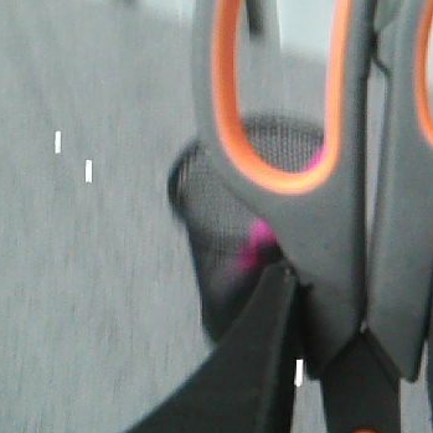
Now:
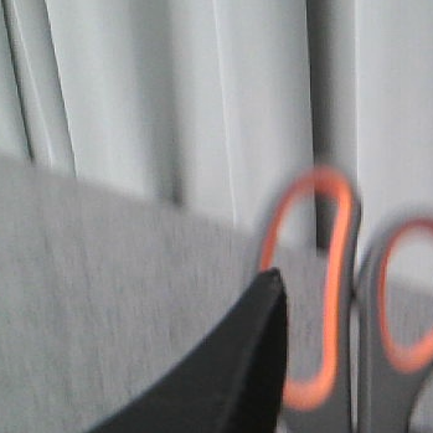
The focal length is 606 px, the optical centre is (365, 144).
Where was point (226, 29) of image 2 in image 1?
out of view
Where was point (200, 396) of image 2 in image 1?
on the gripper
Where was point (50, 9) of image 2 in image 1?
out of view
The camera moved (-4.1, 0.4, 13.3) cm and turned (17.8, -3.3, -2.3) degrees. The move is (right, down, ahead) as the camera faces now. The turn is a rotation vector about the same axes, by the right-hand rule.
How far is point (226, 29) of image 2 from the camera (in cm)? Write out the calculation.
In image 1: out of view, so can't triangulate
Depth ≈ 43.4 cm
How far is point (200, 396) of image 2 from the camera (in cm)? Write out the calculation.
In image 1: it moves with the camera, so can't triangulate
Depth ≈ 7.2 cm
